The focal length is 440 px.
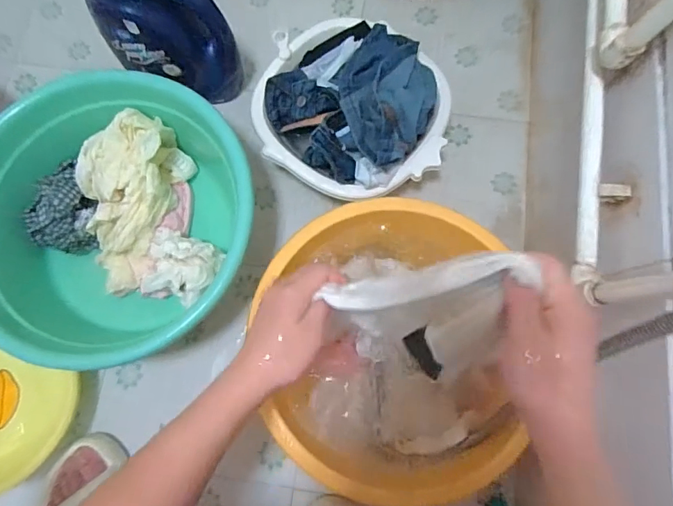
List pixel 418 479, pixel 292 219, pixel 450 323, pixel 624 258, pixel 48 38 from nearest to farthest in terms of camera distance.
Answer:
1. pixel 450 323
2. pixel 624 258
3. pixel 418 479
4. pixel 292 219
5. pixel 48 38

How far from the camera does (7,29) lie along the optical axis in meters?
0.76

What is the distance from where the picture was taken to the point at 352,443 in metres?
0.56

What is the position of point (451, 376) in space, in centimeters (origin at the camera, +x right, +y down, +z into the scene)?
(12.1, 13.1, 48.6)

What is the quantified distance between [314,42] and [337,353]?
46.5cm

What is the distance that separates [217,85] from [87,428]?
545mm

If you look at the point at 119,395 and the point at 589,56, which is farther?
the point at 119,395

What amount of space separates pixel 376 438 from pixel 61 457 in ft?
1.40

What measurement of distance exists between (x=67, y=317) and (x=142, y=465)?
414 millimetres

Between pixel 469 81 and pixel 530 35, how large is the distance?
140 mm

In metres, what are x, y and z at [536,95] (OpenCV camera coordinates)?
(0.323, -0.257, 0.730)

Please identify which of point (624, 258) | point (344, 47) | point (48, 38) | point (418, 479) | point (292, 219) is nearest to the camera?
point (624, 258)

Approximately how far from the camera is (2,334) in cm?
49.2

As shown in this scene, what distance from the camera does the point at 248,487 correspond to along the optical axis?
620 millimetres

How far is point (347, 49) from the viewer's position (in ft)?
2.04

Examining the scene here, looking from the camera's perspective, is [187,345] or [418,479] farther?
[187,345]

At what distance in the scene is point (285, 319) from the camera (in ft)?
1.23

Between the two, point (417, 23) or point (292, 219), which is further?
point (417, 23)

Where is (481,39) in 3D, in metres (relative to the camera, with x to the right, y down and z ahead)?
(0.254, -0.376, 0.782)

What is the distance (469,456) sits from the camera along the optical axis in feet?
1.72

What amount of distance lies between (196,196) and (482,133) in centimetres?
48.6

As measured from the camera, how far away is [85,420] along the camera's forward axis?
0.62 metres

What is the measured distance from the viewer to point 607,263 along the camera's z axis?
1.578 feet
